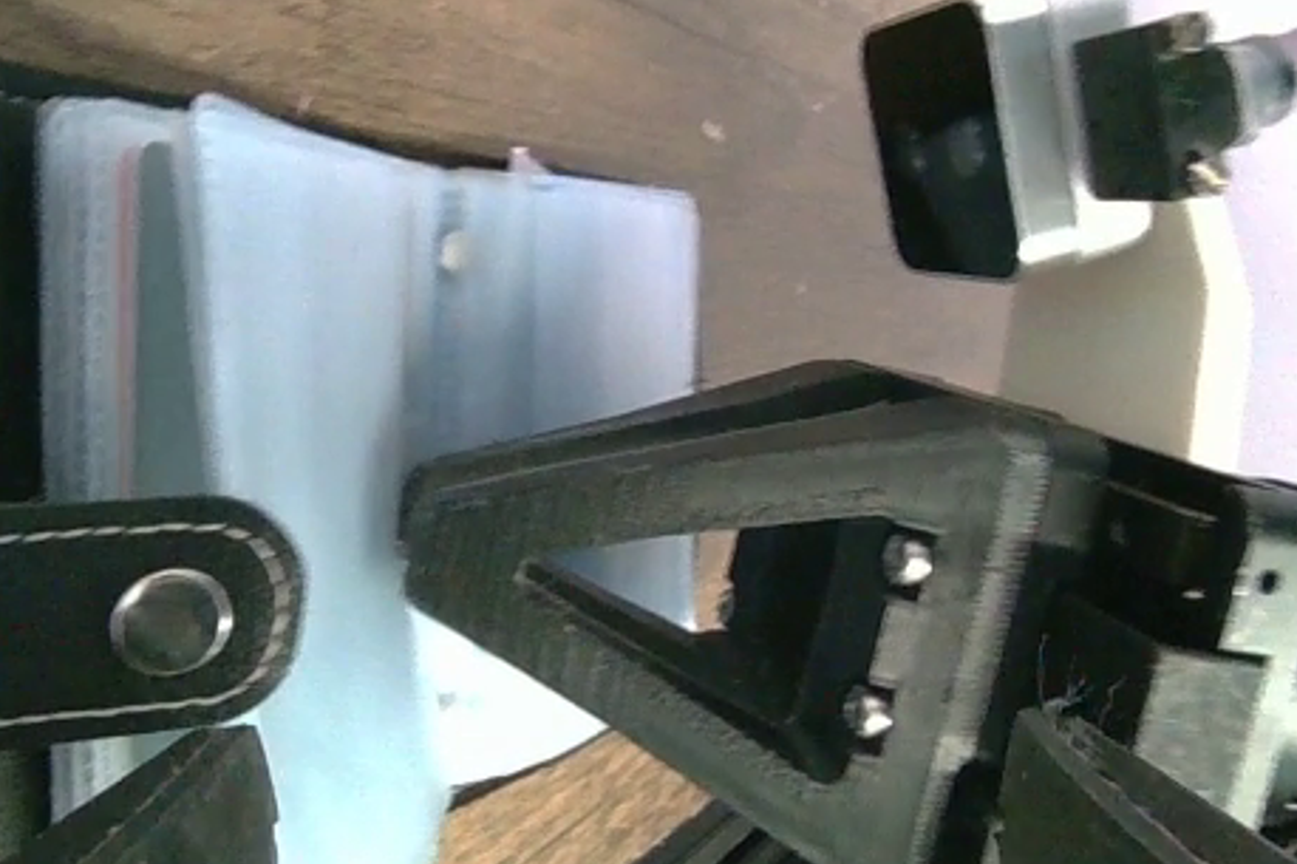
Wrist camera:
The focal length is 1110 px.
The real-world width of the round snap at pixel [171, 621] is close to 1.0 centimetres.
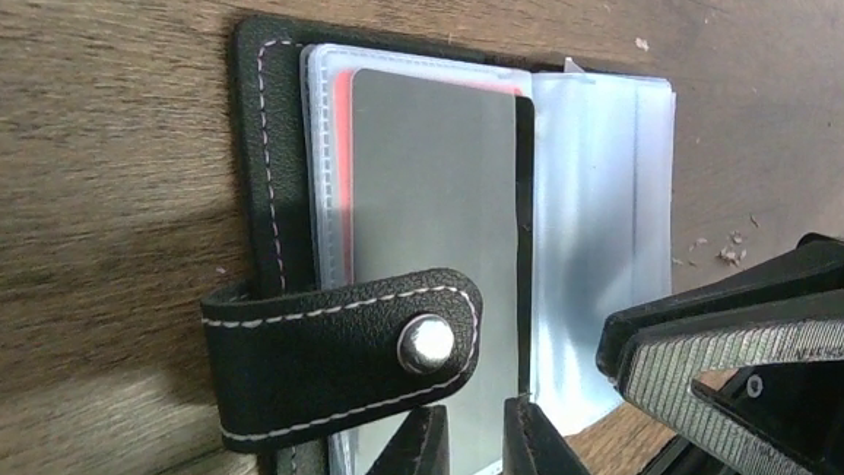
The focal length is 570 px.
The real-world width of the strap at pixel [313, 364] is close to 2.1 centimetres.
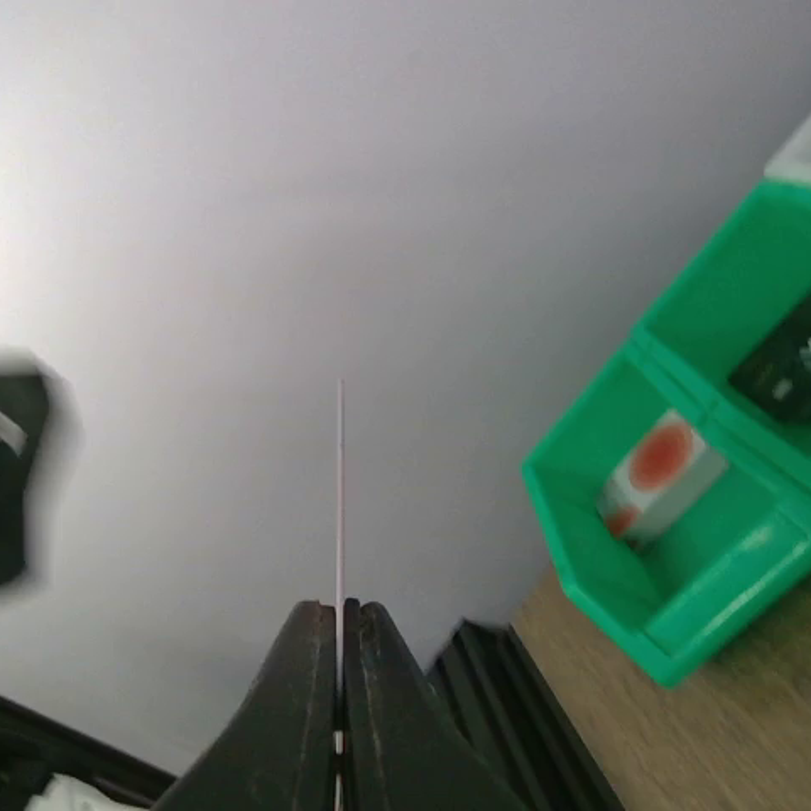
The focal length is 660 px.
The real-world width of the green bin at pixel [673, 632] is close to 11.7 centimetres.
